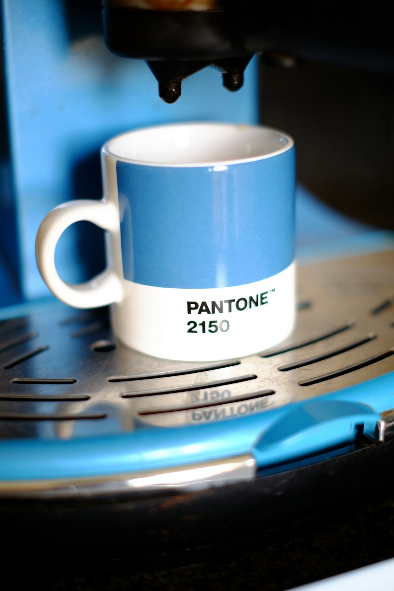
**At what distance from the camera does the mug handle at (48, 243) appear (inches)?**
12.5 inches.

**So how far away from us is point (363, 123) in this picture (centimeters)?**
44.0 centimeters.

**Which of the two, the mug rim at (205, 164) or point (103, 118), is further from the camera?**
Point (103, 118).

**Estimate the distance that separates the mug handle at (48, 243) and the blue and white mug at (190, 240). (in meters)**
0.044 meters.

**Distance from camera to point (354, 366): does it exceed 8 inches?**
Yes.

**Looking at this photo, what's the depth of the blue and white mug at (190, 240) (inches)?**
12.5 inches.

